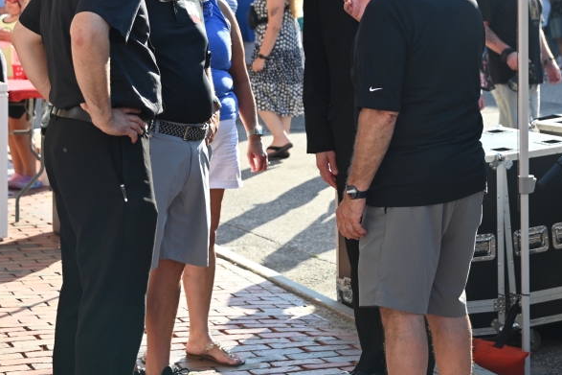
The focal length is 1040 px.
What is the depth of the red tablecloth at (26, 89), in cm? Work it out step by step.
Edge pixels: (8, 96), (42, 96)
Physical span ≈ 25.0 cm
Apparent span = 42 − 8 = 34 px
Depth = focal length × physical span ÷ apparent span = 1040 × 25.0 ÷ 34 = 764.7 cm
